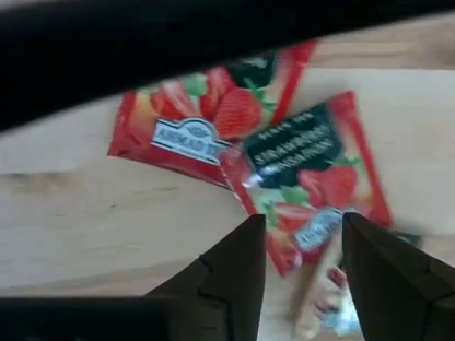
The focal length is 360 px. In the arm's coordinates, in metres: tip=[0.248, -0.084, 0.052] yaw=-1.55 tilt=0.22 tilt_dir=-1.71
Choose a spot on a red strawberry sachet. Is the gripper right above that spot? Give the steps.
Red strawberry sachet: at (300, 172)
Spot straight below the gripper: (268, 162)
Offset right in the picture ~ 0.015 m
Offset up in the picture ~ -0.006 m
Picture right, in the arm's axes = (cos(yaw), sin(yaw)) = (cos(-1.55), sin(-1.55)) = (0.021, -1.000)
Picture up, in the arm's axes = (-sin(yaw), cos(yaw)) = (1.000, 0.021)
Move = offset right * picture right + offset up * picture up = 0.015 * (0.021, -1.000) + (-0.006) * (1.000, 0.021) = (-0.006, -0.015) m
Target = tip + move = (0.248, -0.084) + (-0.006, -0.015) = (0.242, -0.099) m
Length of the move = sqrt((-0.006)**2 + (-0.015)**2) = 0.016 m
Lined up (within 0.02 m)? 0.016 < 0.02, so yes
